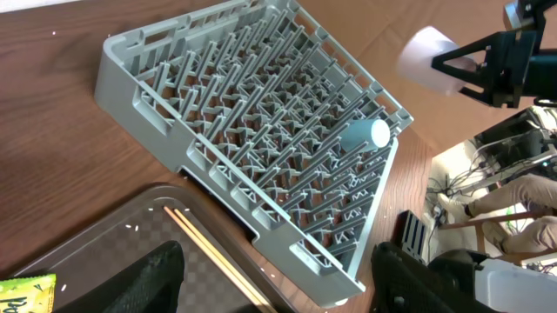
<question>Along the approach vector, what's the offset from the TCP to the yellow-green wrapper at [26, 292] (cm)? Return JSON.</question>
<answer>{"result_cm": 10.8}</answer>
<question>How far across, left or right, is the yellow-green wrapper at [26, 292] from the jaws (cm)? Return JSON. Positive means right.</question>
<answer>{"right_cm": -23.7}</answer>
